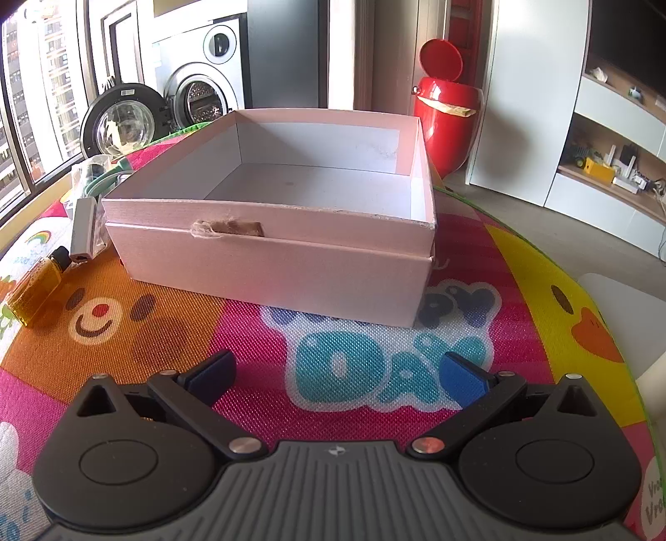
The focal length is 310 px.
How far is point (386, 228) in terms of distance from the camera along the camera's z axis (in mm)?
129

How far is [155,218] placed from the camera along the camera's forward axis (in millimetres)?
148

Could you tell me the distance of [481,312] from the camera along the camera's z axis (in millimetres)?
175

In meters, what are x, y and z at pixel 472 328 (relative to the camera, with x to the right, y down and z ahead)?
(0.078, 0.027, 0.167)

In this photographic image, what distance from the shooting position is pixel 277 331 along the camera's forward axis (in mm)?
168

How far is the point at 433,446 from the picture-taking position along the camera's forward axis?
0.180ft

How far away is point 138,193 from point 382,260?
174mm

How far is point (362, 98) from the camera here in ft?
3.483

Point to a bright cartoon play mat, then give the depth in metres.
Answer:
[258, 354], 0.157 metres

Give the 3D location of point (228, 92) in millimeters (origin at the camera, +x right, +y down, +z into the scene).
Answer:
(-466, -811, 1099)

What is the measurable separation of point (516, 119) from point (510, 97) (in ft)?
0.359

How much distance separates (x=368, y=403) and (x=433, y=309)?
0.071 m

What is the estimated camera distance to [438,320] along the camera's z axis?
0.172 m

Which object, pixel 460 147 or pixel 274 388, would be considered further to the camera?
pixel 460 147

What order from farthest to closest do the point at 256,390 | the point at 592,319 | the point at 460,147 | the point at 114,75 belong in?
the point at 114,75 > the point at 460,147 > the point at 592,319 > the point at 256,390

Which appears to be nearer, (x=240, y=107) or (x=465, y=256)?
(x=465, y=256)

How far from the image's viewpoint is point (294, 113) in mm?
276

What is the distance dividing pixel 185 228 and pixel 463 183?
1.572 metres
